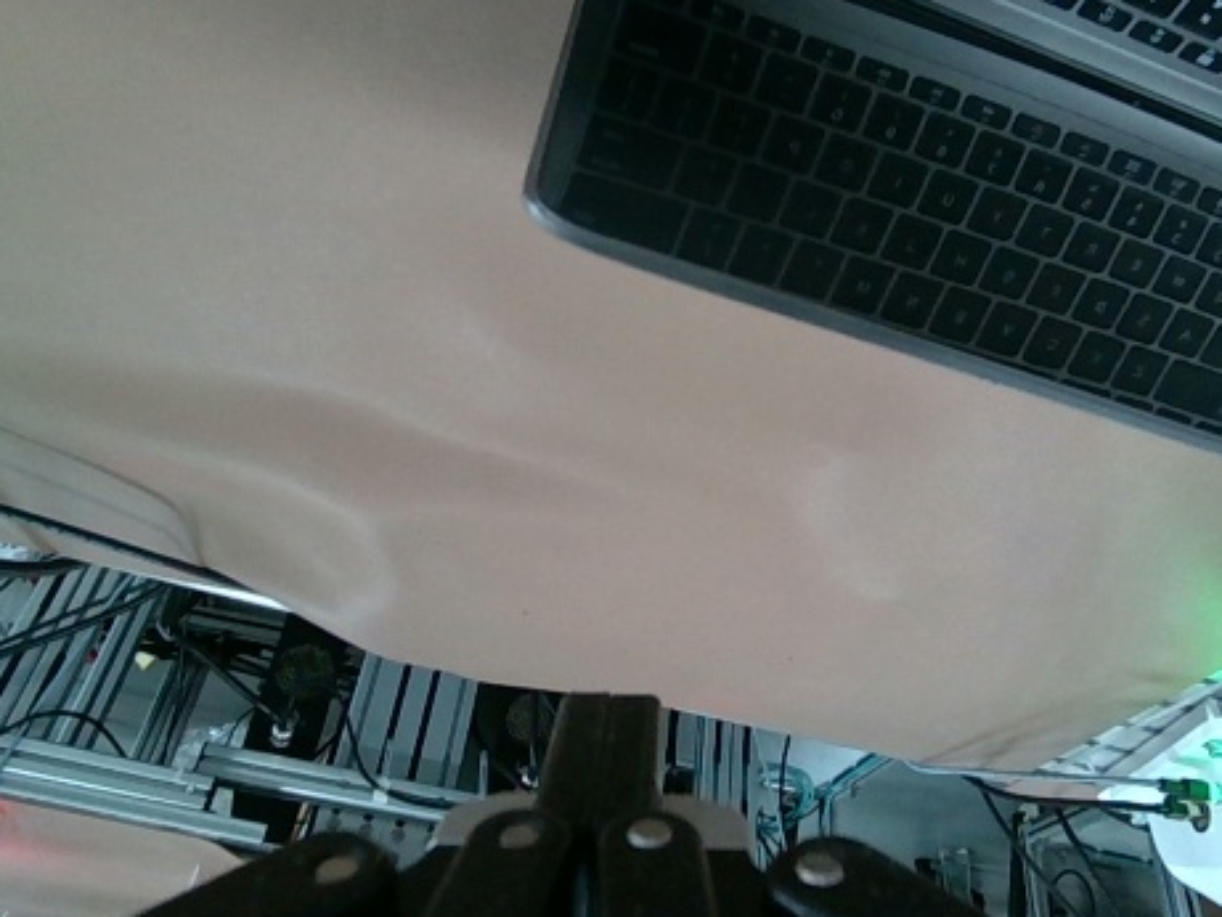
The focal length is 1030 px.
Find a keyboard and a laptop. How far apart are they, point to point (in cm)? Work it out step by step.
Keyboard: at (804, 168), depth ≈ 33.2 cm
Laptop: at (1045, 56), depth ≈ 33.1 cm
Gap in the image plane ≈ 8.6 cm
Depth gap = 33.2 - 33.1 = 0.1 cm
Straight-line distance = √(gap in the image plane² + depth gap²) = √(8.6² + 0.1²) = 8.6 cm
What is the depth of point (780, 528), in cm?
54.9
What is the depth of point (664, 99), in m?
0.320
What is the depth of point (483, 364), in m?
0.468
